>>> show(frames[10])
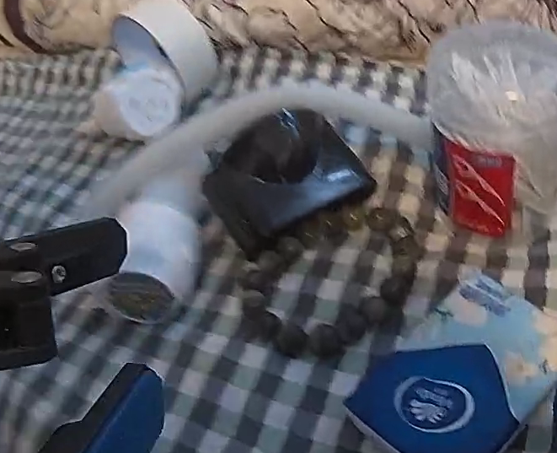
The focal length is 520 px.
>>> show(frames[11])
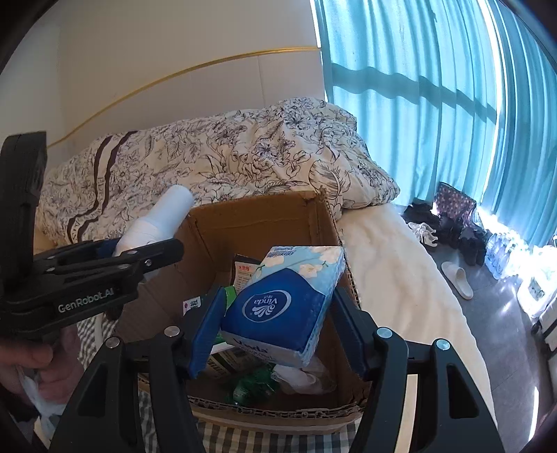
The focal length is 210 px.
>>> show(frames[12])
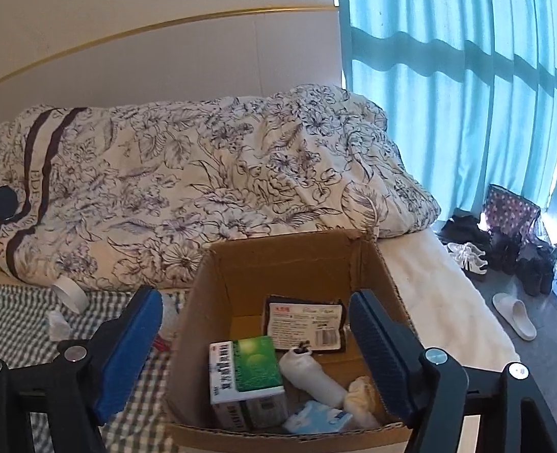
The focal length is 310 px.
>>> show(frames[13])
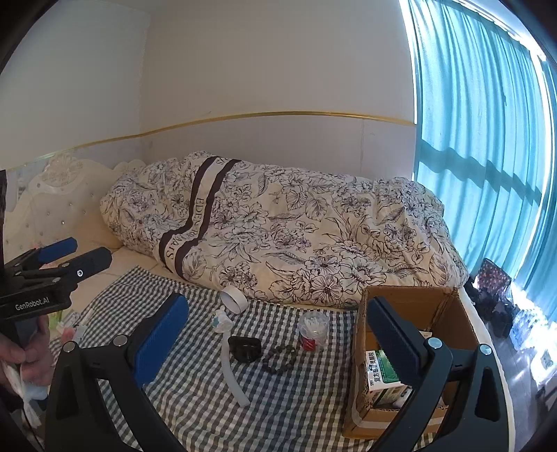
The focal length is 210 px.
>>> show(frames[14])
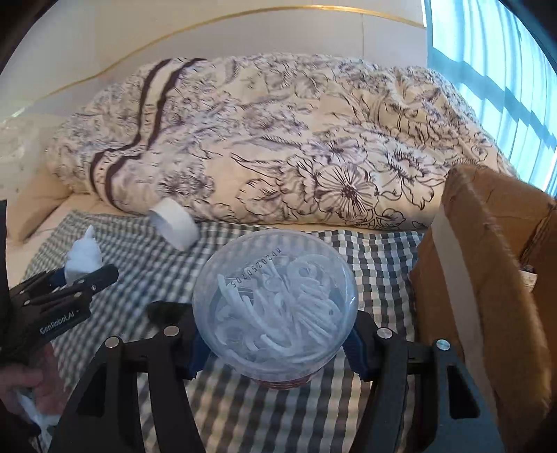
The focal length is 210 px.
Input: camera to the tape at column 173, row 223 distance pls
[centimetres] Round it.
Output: 25 cm.
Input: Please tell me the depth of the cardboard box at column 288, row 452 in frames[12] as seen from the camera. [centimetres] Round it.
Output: 20 cm.
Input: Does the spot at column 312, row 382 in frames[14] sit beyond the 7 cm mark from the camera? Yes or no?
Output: Yes.
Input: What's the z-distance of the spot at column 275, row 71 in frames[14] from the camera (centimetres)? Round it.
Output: 46 cm.
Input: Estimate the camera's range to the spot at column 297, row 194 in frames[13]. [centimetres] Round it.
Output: 82 cm.
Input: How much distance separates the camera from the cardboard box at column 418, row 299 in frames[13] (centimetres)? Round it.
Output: 37 cm.
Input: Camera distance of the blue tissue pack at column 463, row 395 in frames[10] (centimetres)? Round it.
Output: 15 cm.
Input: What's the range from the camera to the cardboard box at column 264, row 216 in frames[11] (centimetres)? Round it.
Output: 32 cm.
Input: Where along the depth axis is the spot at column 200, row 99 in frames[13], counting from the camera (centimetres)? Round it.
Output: 122 cm.
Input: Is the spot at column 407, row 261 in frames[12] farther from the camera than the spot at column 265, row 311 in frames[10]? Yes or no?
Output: Yes.
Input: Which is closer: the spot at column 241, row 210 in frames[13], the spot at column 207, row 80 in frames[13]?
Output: The spot at column 241, row 210 in frames[13].
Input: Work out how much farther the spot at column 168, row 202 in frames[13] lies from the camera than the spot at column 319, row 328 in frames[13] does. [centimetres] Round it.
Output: 49 cm.
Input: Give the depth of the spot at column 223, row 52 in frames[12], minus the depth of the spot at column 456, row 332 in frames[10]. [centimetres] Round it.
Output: 92 cm.
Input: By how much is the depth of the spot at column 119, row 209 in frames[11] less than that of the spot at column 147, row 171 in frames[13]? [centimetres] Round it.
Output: 35 cm.
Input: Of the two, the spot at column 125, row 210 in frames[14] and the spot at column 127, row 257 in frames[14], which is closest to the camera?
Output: The spot at column 127, row 257 in frames[14].
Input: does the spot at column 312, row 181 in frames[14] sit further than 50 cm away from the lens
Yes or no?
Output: No.
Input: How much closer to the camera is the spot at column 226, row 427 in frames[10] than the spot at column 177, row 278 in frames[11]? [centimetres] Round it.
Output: 10 cm.
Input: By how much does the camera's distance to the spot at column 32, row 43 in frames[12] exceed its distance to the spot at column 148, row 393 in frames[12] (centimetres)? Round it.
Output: 59 cm.
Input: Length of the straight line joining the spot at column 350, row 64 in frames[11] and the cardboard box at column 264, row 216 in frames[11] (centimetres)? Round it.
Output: 117 cm.
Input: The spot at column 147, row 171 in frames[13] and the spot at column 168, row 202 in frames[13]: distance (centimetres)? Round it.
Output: 26 cm.
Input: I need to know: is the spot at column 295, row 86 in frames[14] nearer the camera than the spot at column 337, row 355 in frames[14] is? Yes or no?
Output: No.
